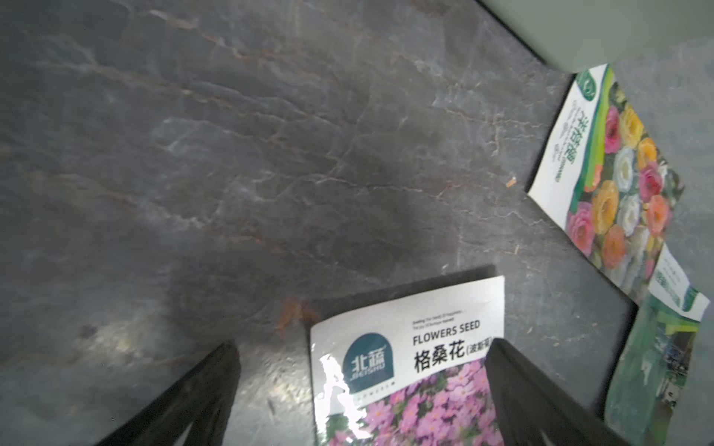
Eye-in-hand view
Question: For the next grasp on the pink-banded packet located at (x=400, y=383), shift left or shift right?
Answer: The pink-banded packet located at (x=400, y=383)? right.

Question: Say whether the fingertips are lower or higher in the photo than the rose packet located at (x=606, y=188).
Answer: The fingertips are lower in the photo.

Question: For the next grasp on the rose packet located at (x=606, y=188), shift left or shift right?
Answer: The rose packet located at (x=606, y=188)? right.

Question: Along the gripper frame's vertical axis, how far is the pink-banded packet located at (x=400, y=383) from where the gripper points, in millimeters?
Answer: Go 36 millimeters down.

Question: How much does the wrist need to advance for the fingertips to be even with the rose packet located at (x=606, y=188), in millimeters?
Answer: Approximately 114 millimeters.

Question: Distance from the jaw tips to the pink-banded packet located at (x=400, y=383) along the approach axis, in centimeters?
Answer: The pink-banded packet located at (x=400, y=383): 1.3 centimeters.

